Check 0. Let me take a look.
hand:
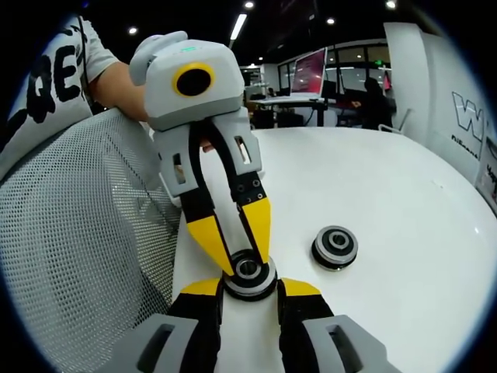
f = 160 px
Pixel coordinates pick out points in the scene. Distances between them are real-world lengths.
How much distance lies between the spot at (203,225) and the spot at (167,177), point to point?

2 in

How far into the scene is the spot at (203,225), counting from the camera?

4 in

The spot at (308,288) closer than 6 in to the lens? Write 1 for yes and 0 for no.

1

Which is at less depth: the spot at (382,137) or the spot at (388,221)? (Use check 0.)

the spot at (388,221)

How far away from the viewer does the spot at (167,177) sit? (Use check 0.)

4 in

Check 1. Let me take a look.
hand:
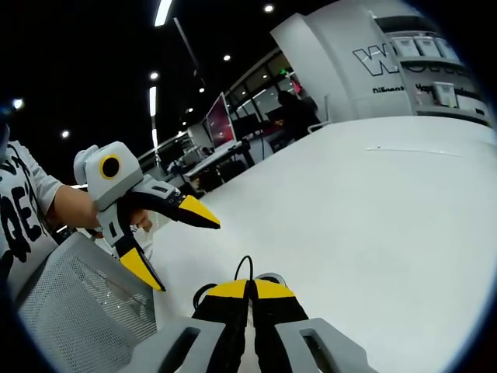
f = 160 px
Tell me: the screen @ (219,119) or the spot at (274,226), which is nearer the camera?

the spot at (274,226)

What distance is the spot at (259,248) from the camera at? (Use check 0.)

4 in

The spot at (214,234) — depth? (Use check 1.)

12 in

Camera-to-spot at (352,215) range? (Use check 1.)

8 in

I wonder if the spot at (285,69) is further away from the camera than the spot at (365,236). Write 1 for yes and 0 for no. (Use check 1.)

1

